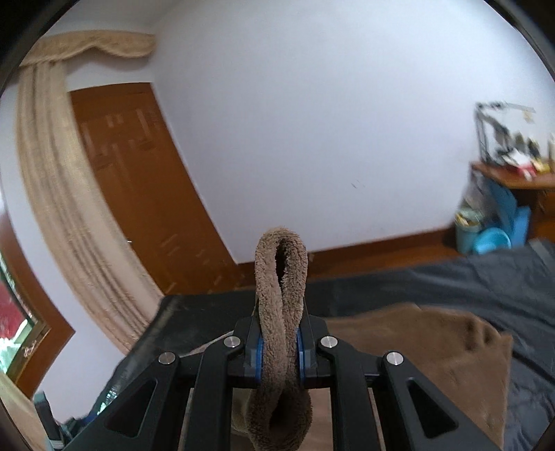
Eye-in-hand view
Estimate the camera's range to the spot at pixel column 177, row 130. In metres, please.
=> 1.342 m.
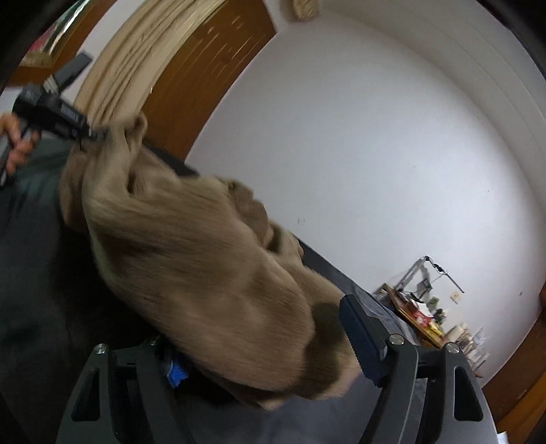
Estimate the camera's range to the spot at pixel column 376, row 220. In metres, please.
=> 1.547 m.
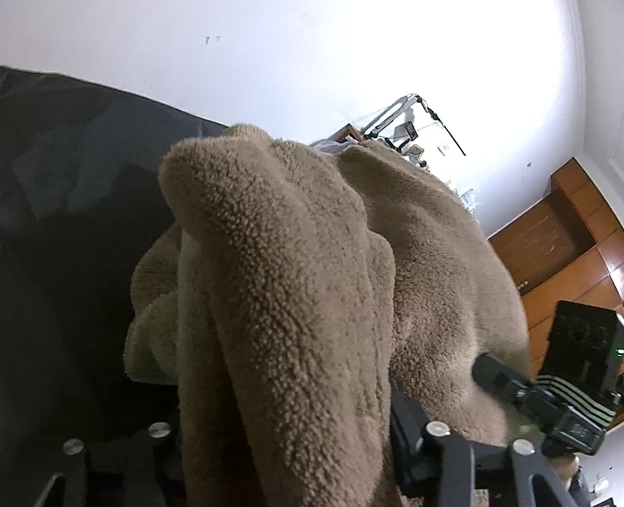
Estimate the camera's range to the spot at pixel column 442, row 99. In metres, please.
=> 1.645 m.
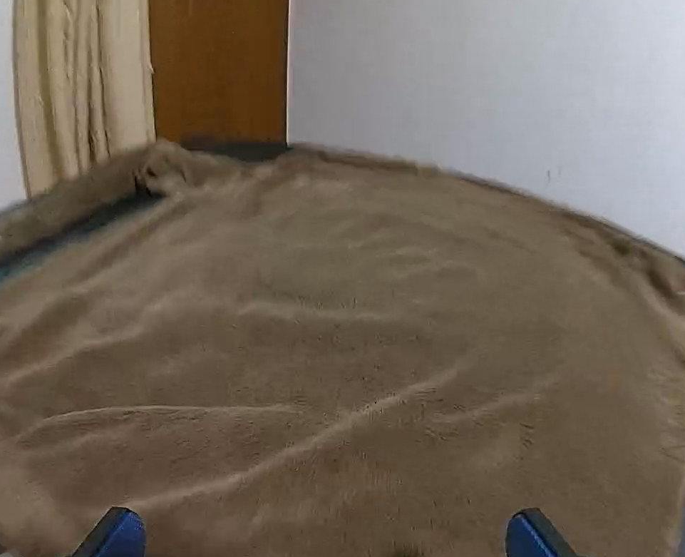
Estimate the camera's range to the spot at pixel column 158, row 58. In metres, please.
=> 1.290 m.
